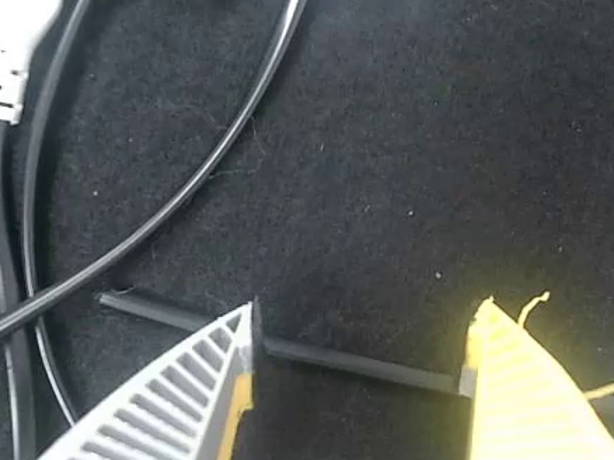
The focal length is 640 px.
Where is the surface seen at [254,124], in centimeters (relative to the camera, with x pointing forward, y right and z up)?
(15.4, -1.3, 2.5)

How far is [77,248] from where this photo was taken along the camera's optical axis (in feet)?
0.471

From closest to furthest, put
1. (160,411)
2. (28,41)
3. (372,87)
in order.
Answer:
1. (160,411)
2. (28,41)
3. (372,87)

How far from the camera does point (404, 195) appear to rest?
15.8 centimetres

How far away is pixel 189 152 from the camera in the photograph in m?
0.150

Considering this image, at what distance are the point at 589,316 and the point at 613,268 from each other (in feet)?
0.047

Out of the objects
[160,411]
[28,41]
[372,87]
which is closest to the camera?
[160,411]

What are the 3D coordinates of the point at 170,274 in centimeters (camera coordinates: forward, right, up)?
(14.7, -3.1, -1.0)

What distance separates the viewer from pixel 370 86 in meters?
0.159

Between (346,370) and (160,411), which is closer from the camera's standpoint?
(160,411)

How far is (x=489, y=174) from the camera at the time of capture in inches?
6.40

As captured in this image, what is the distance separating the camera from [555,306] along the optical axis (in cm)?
16.2

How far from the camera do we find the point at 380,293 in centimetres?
15.5

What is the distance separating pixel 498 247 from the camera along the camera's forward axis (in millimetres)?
161

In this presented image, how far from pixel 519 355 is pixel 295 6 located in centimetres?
9.4

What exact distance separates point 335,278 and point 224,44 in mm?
62

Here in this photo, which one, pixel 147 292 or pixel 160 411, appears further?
pixel 147 292

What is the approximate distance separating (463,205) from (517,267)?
2.1 centimetres

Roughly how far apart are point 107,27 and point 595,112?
0.125 m

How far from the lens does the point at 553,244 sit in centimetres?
16.4

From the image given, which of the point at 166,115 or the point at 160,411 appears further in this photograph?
the point at 166,115

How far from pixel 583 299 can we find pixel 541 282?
0.012m

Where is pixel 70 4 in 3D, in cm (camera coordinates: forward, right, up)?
(14.4, -5.3, 5.0)
